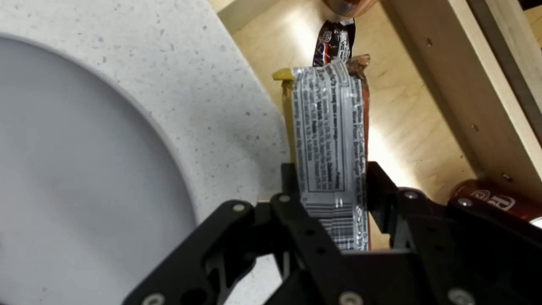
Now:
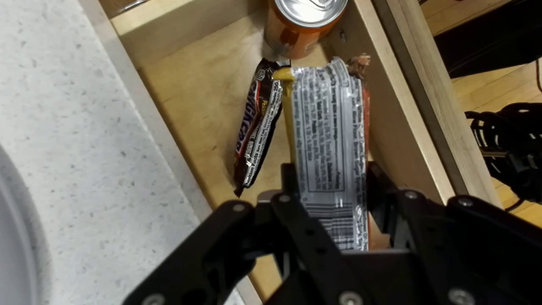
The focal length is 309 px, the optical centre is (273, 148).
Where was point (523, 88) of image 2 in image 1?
out of view
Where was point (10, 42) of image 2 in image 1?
[153, 32]
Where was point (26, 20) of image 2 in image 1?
[164, 12]
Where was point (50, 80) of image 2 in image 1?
[187, 59]
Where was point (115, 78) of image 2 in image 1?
[236, 50]
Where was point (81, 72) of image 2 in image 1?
[209, 49]
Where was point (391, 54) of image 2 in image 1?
out of view
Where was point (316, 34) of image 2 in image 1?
out of view
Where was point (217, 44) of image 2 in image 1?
[281, 14]
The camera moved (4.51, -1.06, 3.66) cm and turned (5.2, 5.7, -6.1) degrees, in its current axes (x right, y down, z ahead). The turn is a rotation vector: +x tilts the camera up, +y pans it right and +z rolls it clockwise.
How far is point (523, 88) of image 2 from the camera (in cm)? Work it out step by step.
In image 1: out of view, so can't triangulate
Depth by eye ≈ 108.5 cm
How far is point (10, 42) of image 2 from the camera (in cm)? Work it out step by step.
In image 1: (153, 32)
Lens distortion: small
With the camera's turn undone = (153, 32) rotated by (-5.2, -5.7, 6.1) degrees = (133, 45)
Parallax in x = 133 - 10 = 123 px
Pixels from centre = 133 - 273 = -140 px
Depth = (focal length * move right - pixels from centre * move ahead) / parallax = (309 * 4.51 - (-140) * 3.66) / 123 = (1393.59 - (-512.4)) / 123 = 1905.99 / 123 = 15.5 cm
